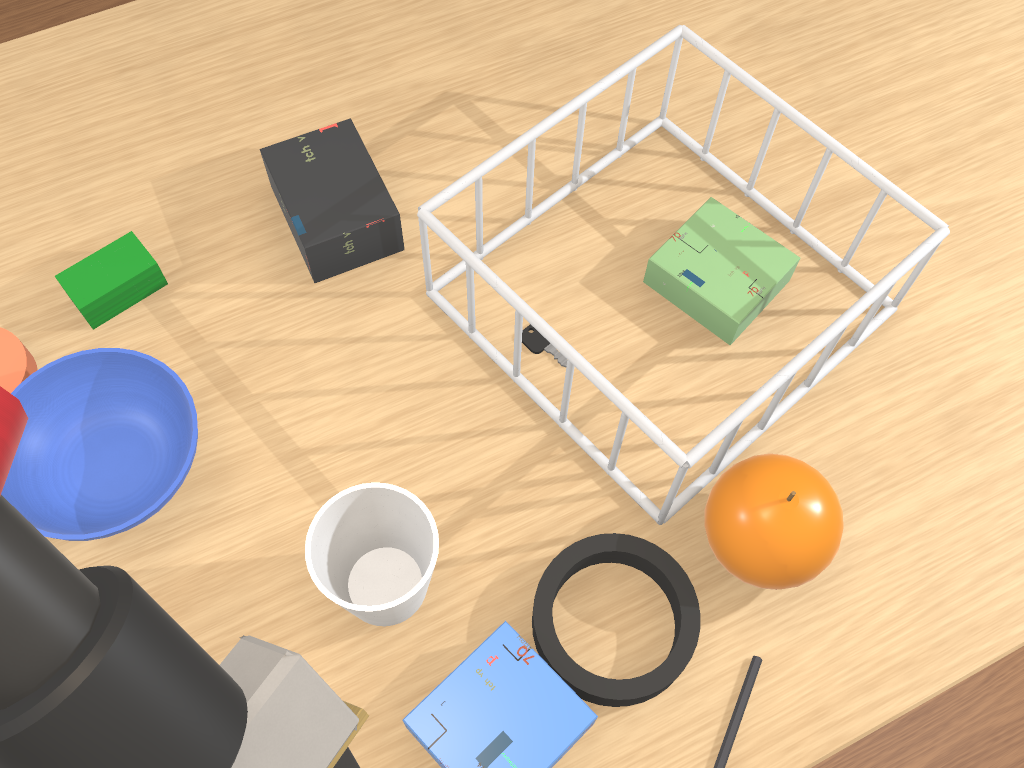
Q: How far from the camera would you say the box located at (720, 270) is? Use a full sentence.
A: Relative to the camera, the box located at (720, 270) sits at a depth of 69.9 cm.
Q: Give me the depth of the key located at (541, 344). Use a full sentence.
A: The camera is separated from the key located at (541, 344) by 70.2 cm.
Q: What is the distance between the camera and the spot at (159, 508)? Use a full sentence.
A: From where the picture was taken, the spot at (159, 508) is about 61.0 cm away.
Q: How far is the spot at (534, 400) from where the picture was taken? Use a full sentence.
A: Measured from the camera, the spot at (534, 400) is 68.0 cm away.
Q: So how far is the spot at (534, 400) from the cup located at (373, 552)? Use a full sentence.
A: The 3D distance between the spot at (534, 400) and the cup located at (373, 552) comes to 14.6 cm.
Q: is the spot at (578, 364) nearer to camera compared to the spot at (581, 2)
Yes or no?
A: Yes
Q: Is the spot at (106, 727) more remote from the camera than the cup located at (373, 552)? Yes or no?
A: No
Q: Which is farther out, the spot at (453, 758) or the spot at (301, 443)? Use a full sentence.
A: Between the spot at (301, 443) and the spot at (453, 758), the one that lies farther from the camera is the spot at (301, 443).
